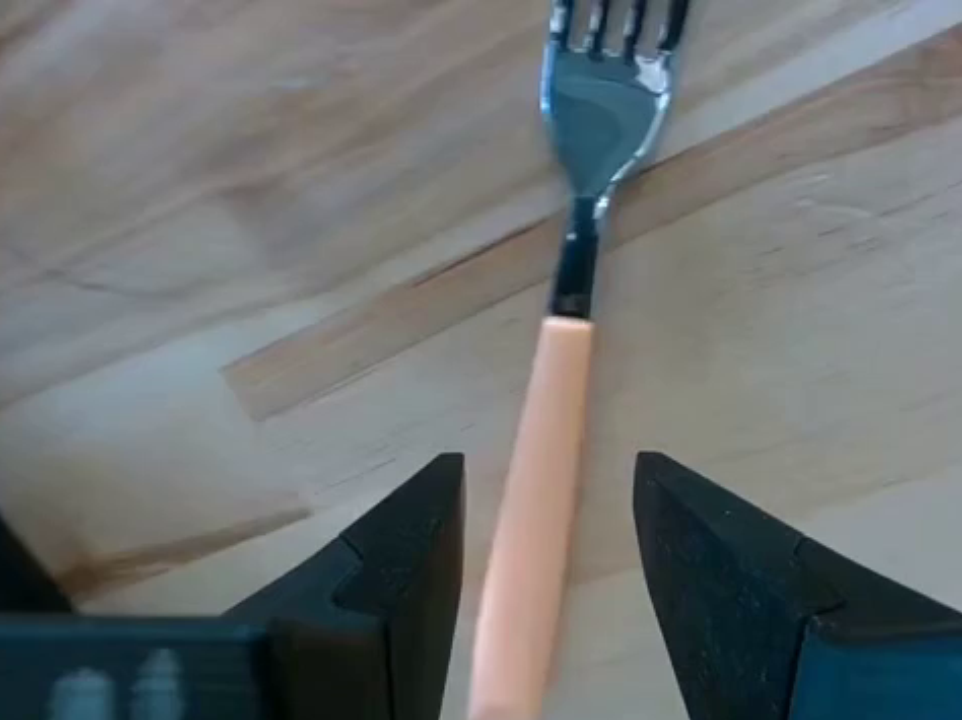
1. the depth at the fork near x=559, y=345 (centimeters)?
approx. 13.8cm
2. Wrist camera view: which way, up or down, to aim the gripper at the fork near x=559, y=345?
up
